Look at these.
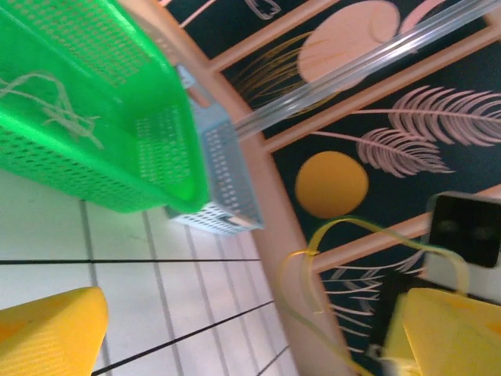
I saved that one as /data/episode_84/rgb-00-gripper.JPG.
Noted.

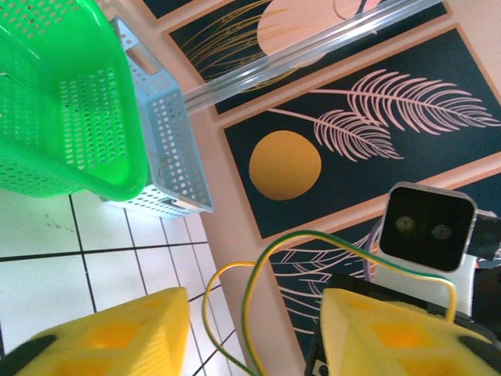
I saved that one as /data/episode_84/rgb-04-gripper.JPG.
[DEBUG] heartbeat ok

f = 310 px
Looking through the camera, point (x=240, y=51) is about seventy-four centimetres away.
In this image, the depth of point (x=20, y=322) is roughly twenty-five centimetres.
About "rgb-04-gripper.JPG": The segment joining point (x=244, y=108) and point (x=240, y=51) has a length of fourteen centimetres.
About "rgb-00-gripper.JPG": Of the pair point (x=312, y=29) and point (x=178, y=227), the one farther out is point (x=312, y=29).
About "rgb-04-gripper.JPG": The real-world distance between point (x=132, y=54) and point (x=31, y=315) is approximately forty-four centimetres.
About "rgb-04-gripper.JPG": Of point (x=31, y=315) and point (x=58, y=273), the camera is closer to point (x=31, y=315).
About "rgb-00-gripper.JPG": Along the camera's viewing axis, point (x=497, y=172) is sixty-seven centimetres out.
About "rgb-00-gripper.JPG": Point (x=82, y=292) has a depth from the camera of eight centimetres.
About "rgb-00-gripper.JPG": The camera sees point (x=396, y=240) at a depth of seventy-two centimetres.
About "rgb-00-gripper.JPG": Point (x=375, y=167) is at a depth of seventy-seven centimetres.
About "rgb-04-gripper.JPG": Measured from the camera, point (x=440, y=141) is seventy centimetres away.
